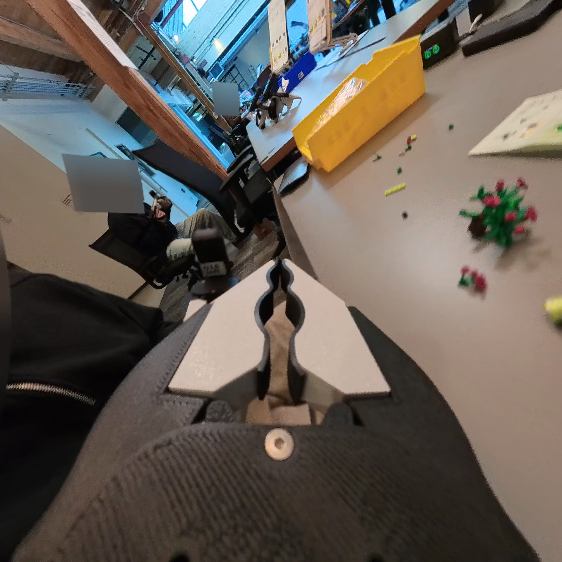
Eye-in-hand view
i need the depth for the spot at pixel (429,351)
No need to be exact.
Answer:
That's 23 cm.
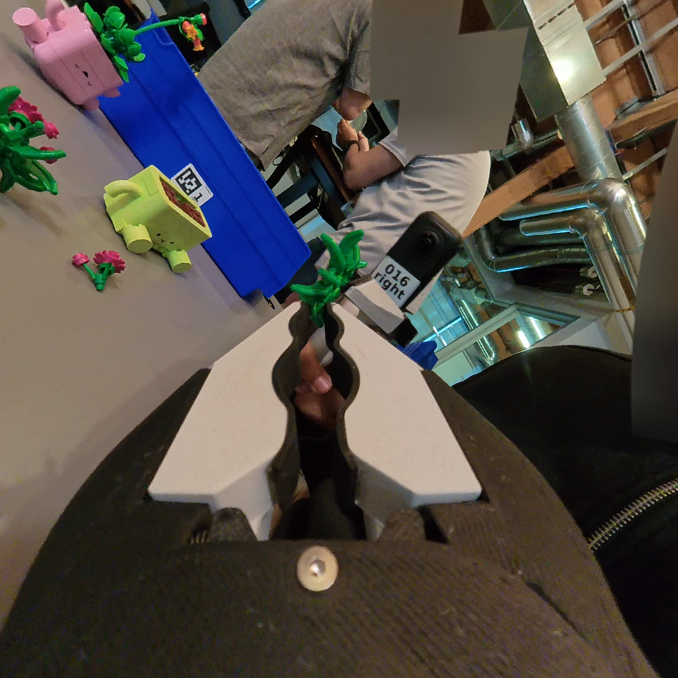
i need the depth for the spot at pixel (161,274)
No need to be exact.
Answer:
That's 25 cm.
